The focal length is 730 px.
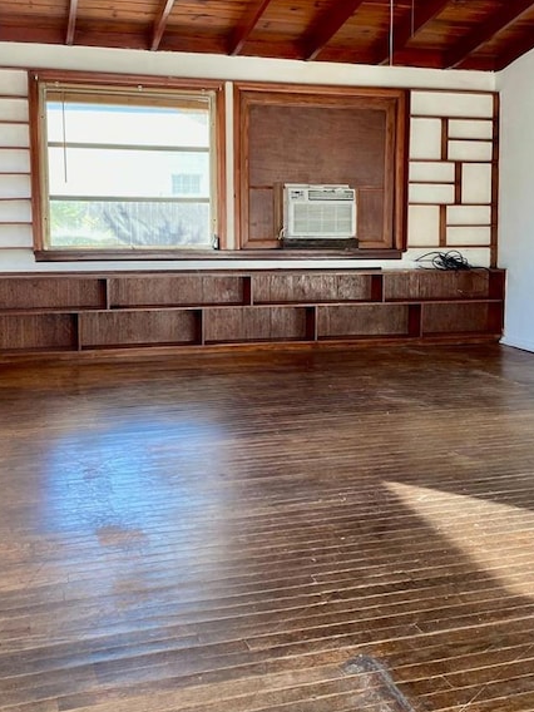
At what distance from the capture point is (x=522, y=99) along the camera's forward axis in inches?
290

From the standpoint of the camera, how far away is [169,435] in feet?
14.7

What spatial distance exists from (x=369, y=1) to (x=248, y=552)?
5.41 m

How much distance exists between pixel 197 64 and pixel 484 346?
416 centimetres

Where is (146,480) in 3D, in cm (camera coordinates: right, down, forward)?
(-60, 62, 371)

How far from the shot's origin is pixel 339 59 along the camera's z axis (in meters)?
7.28

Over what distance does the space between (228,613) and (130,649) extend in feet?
1.15

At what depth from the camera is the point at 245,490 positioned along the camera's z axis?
357cm

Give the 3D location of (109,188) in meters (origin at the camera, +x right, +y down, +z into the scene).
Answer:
(-1.50, -1.59, 6.82)

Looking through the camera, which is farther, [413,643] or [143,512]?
[143,512]

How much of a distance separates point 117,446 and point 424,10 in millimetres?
4978

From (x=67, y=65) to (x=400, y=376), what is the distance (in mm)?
4183

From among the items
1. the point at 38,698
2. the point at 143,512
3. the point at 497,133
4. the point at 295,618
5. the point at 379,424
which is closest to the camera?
the point at 38,698

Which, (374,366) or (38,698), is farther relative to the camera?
(374,366)

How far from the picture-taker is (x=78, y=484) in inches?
144

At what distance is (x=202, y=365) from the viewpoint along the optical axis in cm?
669

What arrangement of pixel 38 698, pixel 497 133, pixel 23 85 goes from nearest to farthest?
1. pixel 38 698
2. pixel 23 85
3. pixel 497 133

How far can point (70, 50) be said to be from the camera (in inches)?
261

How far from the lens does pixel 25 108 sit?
6.55 meters

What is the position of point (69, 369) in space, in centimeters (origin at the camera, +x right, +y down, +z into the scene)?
(-176, 11, 653)

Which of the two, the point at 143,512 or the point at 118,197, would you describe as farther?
the point at 118,197

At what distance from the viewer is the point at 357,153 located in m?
7.46

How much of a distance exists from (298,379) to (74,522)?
3131 millimetres
